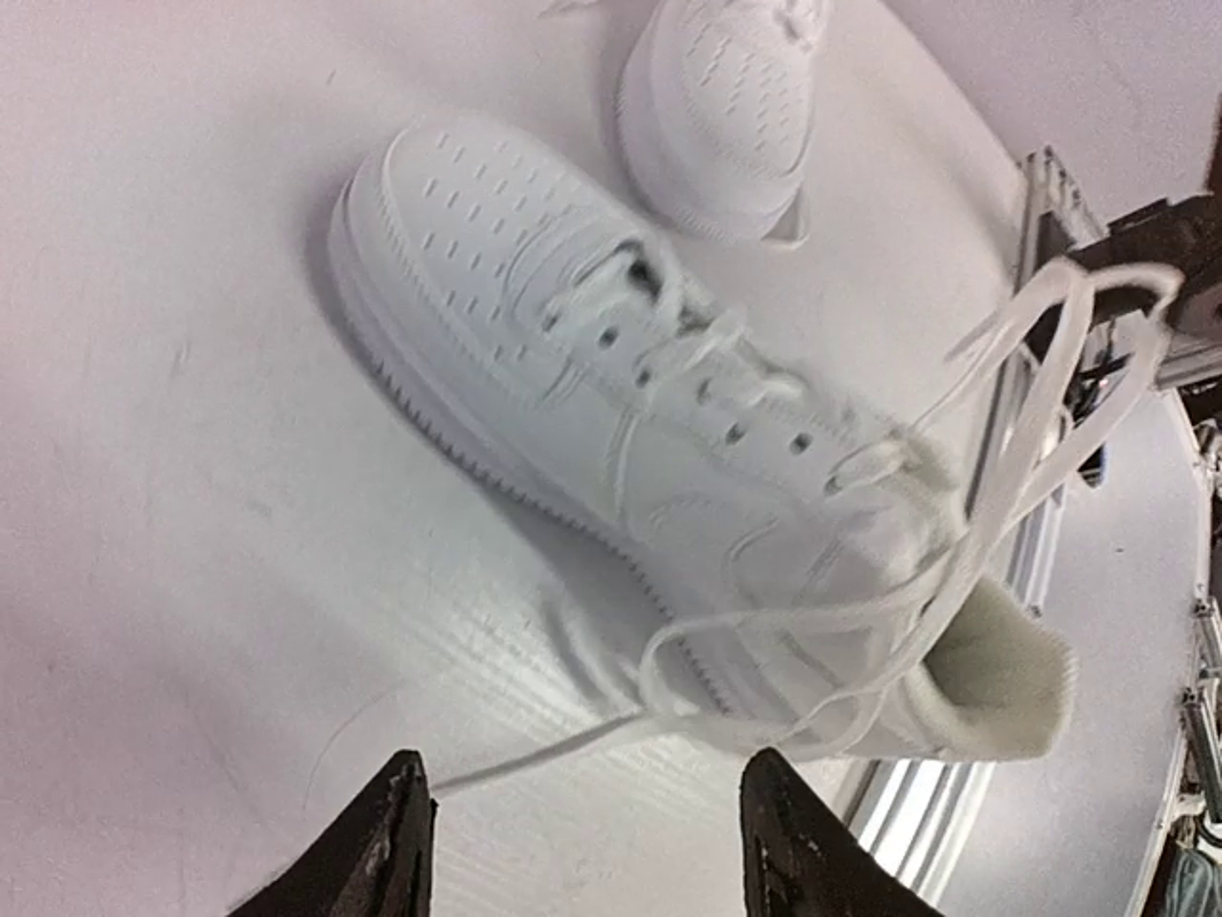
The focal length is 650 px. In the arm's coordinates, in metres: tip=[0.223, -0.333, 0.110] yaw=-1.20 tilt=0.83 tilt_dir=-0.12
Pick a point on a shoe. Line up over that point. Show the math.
Shoe: pixel (718, 75)
Where the gripper would land: (435, 694)
Offset right in the image ≈ 0.080 m
Offset up in the image ≈ 0.230 m
Image right, in the arm's axes = (cos(yaw), sin(yaw)) = (cos(-1.20), sin(-1.20)) = (0.362, -0.932)
Image up, in the arm's axes = (-sin(yaw), cos(yaw)) = (0.932, 0.362)
Move = offset right · image right + offset up · image up = 0.080 · (0.362, -0.932) + 0.230 · (0.932, 0.362) = (0.243, 0.009) m
Goal = tip + move = (0.223, -0.333) + (0.243, 0.009) = (0.466, -0.324) m
Distance to move = √(0.243² + 0.009²) = 0.243 m
Lined up to begin with (within 0.02 m)? 0.243 ≥ 0.02, so no
